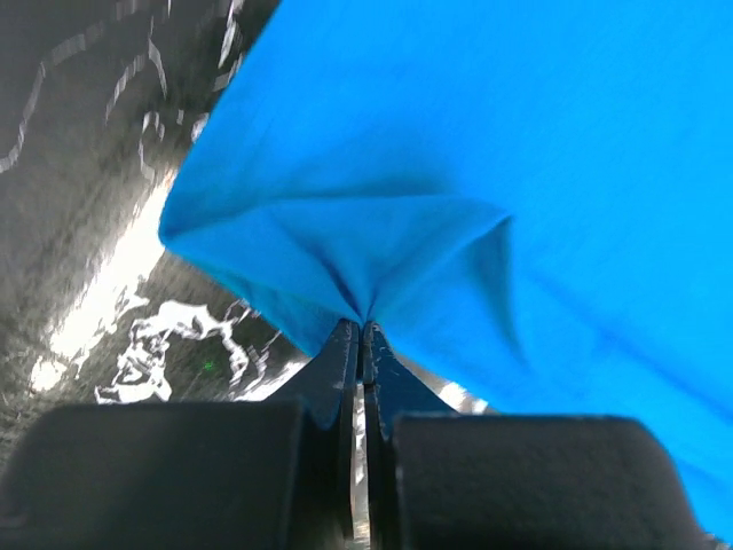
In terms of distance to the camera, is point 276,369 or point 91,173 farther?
point 276,369

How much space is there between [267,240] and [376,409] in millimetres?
109

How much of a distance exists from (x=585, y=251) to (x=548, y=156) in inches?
2.00

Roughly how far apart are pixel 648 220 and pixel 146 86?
0.237 meters

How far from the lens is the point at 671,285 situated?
0.766 feet

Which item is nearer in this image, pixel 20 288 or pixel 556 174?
pixel 20 288

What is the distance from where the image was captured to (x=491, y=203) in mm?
202

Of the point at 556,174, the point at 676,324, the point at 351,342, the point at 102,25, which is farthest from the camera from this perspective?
the point at 676,324

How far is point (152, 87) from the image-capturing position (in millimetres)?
167

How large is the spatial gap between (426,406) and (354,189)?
0.408ft

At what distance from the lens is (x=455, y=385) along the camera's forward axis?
214 mm

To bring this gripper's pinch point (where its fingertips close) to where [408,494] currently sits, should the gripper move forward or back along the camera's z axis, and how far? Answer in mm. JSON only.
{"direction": "back", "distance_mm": 117}

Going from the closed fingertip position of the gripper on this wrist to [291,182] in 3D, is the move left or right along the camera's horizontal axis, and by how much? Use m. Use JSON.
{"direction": "left", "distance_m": 0.029}

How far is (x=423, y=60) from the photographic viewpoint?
0.186 m

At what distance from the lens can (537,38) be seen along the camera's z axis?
196 millimetres

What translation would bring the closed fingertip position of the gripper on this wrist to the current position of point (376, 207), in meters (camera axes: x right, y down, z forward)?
(0.005, -0.049, 0.039)

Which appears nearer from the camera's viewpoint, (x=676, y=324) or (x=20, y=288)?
(x=20, y=288)

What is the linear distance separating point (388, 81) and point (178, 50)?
8.3 cm

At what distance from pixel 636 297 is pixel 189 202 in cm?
21.9

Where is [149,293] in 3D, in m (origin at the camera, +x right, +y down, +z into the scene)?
(-0.088, 0.006, 0.178)

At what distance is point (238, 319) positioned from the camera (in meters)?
0.187

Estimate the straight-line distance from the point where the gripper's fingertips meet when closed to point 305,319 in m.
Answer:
0.037

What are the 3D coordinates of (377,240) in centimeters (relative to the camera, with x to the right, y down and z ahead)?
(0.4, -1.7, 19.1)

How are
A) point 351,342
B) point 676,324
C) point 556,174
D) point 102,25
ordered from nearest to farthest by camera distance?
1. point 351,342
2. point 102,25
3. point 556,174
4. point 676,324

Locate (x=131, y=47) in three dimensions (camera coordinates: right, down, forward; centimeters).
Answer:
(-8.8, -8.6, 16.4)

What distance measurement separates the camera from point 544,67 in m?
0.199

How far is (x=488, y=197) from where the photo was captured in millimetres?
202
